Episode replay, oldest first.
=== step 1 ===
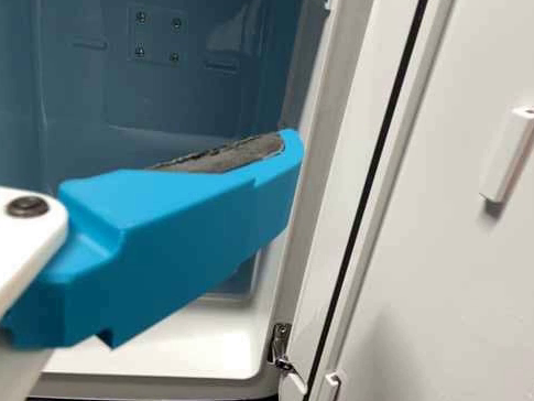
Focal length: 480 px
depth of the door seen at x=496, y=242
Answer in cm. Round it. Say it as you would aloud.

eighteen centimetres

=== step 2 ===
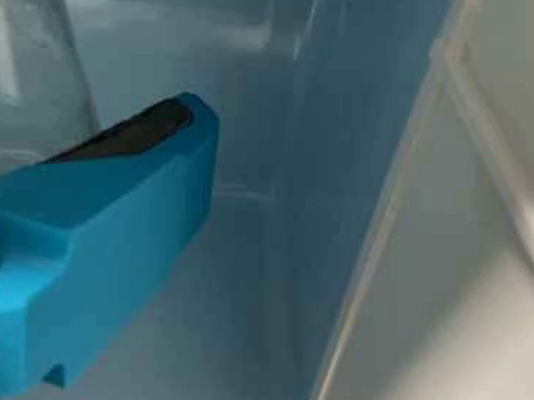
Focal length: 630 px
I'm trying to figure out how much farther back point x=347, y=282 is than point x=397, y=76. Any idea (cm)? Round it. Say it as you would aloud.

three centimetres

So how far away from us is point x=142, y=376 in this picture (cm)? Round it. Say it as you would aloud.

twenty-four centimetres

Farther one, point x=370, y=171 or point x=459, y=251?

point x=370, y=171

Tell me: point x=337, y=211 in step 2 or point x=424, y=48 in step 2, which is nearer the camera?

point x=424, y=48 in step 2

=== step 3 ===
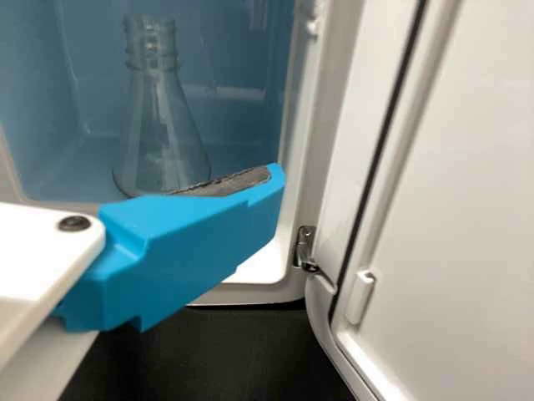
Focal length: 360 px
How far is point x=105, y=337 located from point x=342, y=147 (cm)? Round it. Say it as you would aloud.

nineteen centimetres

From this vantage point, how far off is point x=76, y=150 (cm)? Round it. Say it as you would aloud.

thirty-seven centimetres

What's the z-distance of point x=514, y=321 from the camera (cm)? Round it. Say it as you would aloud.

thirteen centimetres

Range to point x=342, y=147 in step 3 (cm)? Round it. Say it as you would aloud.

nineteen centimetres

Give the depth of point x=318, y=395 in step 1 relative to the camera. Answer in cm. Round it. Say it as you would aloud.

twenty-nine centimetres

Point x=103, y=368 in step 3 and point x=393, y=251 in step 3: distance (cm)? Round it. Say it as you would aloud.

eighteen centimetres

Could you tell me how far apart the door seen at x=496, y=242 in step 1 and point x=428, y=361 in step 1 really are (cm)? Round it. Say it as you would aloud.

seven centimetres

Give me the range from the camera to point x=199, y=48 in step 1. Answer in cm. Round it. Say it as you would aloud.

forty-three centimetres

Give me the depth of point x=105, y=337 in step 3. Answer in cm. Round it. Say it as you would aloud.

twenty-four centimetres

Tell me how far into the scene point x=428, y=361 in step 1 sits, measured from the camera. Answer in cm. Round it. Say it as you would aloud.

twenty-two centimetres

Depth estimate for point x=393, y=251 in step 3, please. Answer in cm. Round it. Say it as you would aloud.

seventeen centimetres

